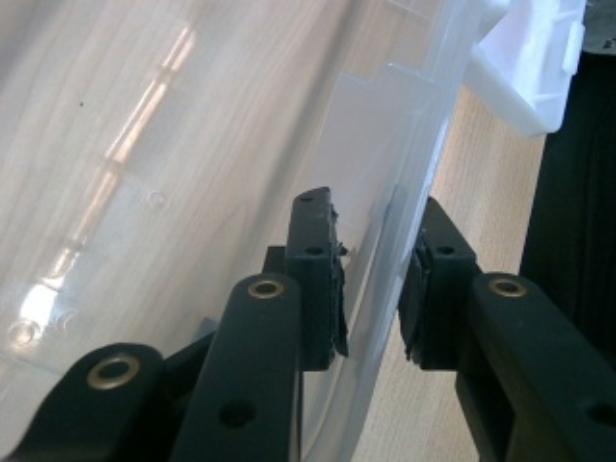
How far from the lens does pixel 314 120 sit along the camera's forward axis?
0.19m

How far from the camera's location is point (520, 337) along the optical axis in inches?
2.39

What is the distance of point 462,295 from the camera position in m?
0.08

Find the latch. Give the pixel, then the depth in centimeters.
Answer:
(530,66), 13.1 centimeters

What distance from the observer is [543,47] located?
0.443 feet

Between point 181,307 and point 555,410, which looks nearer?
point 555,410

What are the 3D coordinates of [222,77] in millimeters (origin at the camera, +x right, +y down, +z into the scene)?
(-38, -69, 190)

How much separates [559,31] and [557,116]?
3.6cm

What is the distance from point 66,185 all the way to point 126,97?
0.04 meters

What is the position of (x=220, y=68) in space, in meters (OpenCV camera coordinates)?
(-0.039, -0.074, 0.191)

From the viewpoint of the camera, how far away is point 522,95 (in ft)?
0.41

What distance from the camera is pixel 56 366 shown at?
0.15m

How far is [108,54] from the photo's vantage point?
0.18 meters

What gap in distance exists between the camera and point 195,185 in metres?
0.17

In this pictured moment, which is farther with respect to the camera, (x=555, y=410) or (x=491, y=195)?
(x=491, y=195)

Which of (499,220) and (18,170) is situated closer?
(18,170)

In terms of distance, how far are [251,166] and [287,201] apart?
0.072 feet

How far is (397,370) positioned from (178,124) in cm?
13.9
